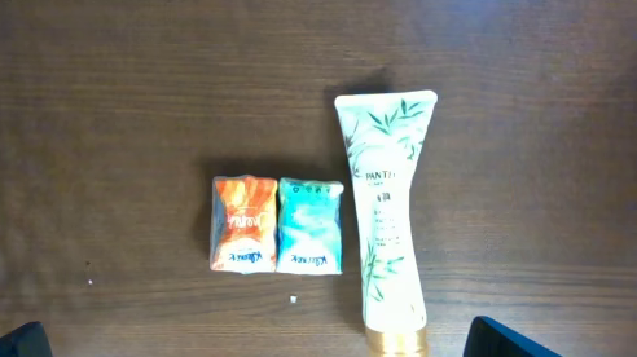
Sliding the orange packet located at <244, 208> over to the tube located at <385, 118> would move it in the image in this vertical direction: up.
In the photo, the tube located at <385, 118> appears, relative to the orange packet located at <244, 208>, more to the right.
